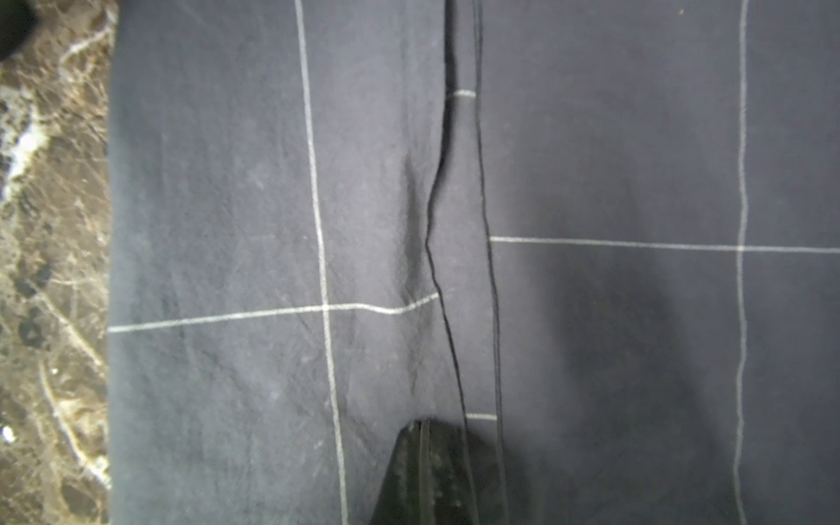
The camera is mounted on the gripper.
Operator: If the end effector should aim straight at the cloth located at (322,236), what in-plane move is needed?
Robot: 0.031 metres to the left, then 0.054 metres up.
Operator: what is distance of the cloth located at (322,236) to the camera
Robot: Approximately 0.093 metres.
